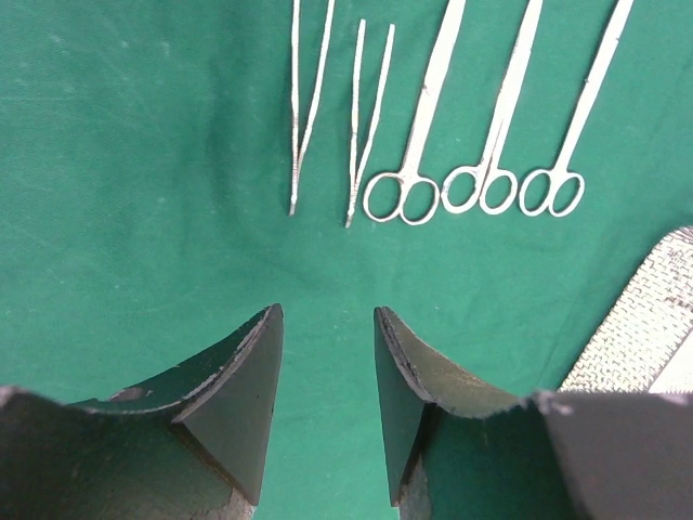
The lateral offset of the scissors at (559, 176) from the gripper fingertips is 15 centimeters to the right.
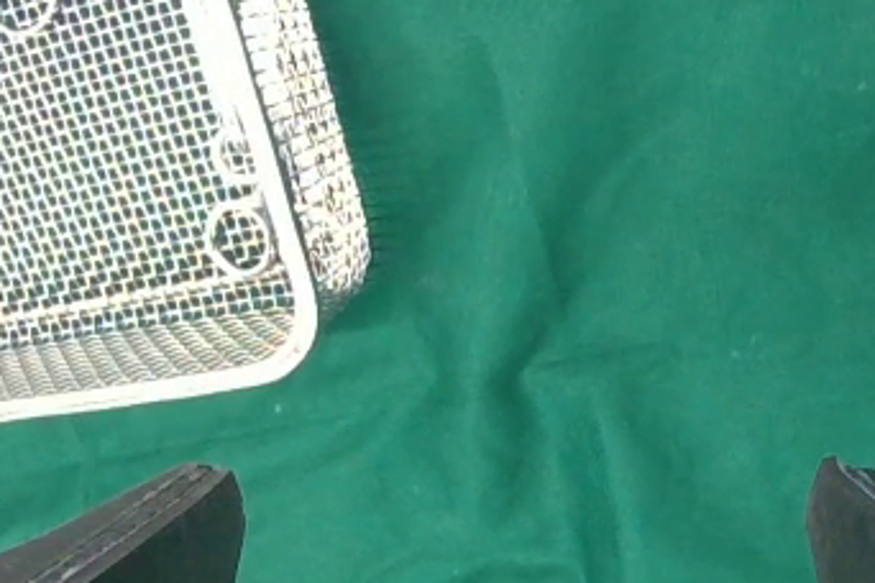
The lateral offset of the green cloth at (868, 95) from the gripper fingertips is 10 centimeters to the right.
